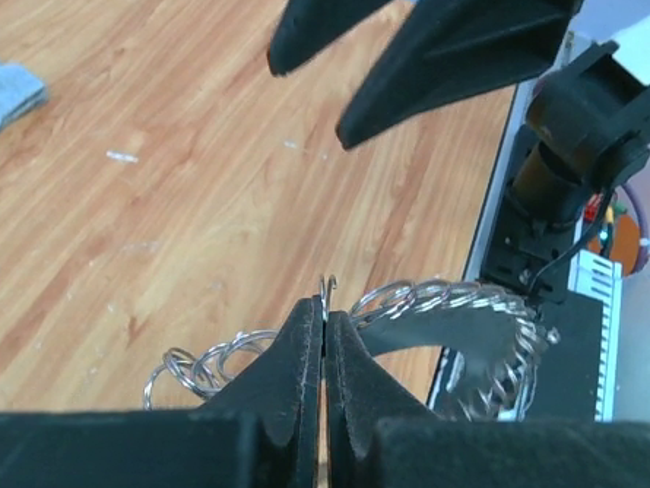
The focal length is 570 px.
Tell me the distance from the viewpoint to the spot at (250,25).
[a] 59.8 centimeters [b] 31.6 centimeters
a
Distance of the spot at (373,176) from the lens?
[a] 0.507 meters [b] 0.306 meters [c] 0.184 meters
a
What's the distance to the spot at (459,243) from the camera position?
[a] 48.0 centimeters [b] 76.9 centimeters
a
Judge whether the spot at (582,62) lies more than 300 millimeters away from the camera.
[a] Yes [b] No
a
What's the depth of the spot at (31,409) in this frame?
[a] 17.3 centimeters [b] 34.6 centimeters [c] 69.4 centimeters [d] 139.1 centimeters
b
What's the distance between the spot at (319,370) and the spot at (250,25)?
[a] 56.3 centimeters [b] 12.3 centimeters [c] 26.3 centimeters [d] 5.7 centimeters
a
